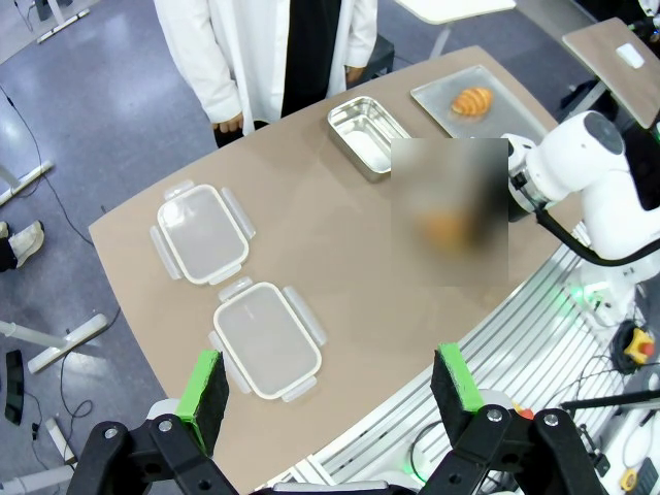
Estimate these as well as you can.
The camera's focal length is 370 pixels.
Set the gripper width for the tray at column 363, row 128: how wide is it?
About 16.1 centimetres
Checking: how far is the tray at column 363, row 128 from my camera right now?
About 81.1 centimetres
